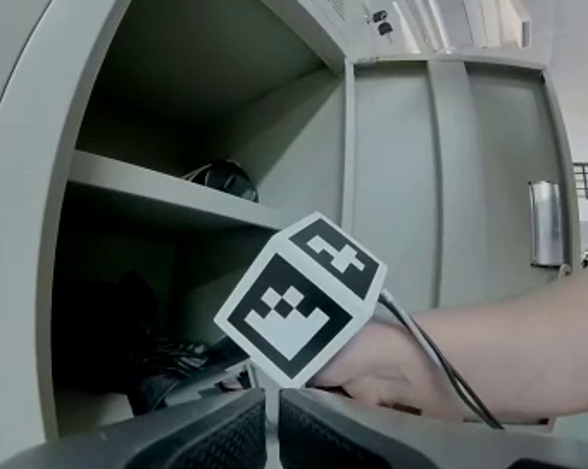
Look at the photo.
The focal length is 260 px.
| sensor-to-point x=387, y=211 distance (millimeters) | 273 |
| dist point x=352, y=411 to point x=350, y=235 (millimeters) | 213 |
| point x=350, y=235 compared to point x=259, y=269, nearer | point x=259, y=269 |
